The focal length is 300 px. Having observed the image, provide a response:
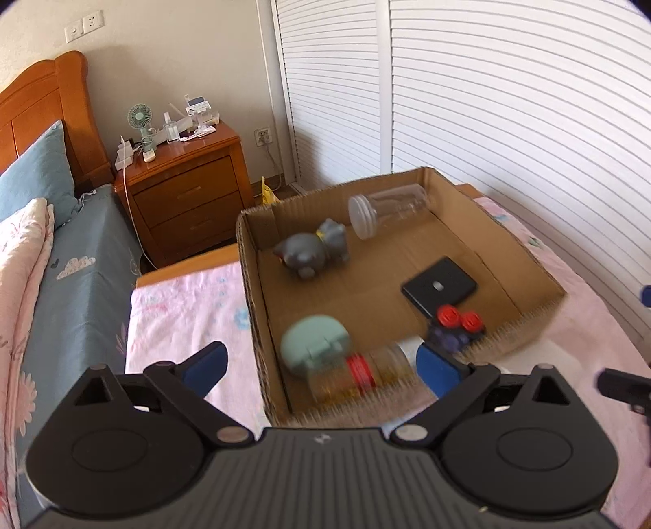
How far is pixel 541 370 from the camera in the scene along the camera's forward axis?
3.04 inches

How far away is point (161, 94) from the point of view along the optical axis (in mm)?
986

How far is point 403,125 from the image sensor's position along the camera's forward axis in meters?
0.671

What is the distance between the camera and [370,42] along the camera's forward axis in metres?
0.618

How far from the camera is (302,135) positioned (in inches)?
50.83

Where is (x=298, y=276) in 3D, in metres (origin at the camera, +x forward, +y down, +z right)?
(0.332, 0.003, -0.027)

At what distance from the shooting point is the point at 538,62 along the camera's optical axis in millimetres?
297

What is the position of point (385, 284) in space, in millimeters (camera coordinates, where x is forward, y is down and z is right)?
(311, 11, 65)

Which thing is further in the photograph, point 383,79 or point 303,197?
point 383,79

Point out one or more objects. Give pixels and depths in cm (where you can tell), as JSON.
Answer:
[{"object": "red band", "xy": [362, 377]}, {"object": "flat black square case", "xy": [440, 287], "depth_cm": 28.1}, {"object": "grey lid", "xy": [363, 217], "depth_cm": 33.9}, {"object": "grey plastic animal figurine", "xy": [313, 250], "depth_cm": 30.0}, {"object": "mint-green rounded case", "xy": [313, 342], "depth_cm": 24.3}]

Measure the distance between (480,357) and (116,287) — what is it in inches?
30.71

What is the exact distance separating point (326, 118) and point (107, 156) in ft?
2.869

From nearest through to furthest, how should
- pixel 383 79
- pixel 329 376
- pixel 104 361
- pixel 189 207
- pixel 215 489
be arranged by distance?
pixel 215 489 → pixel 329 376 → pixel 104 361 → pixel 383 79 → pixel 189 207

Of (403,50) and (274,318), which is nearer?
(274,318)

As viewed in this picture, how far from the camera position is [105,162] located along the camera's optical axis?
0.878 metres

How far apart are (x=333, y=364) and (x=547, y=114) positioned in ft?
1.622

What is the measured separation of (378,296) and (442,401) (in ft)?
0.756

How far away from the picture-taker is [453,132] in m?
0.547
